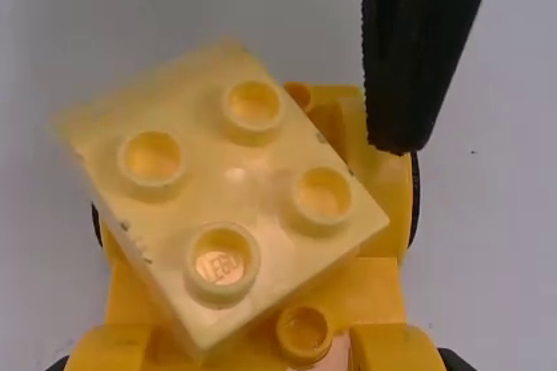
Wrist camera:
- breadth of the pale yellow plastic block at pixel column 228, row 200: 33 mm.
